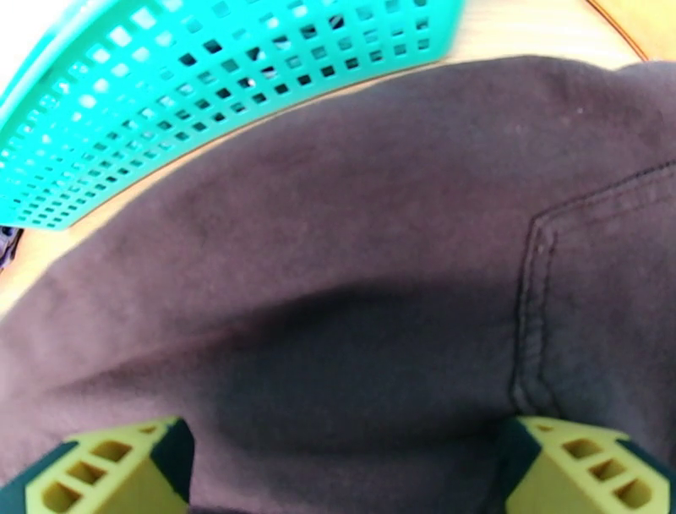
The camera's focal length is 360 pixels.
distance gripper fingertips→the green basket located at (132, 83)?
A) 6 inches
B) 4 inches
A)
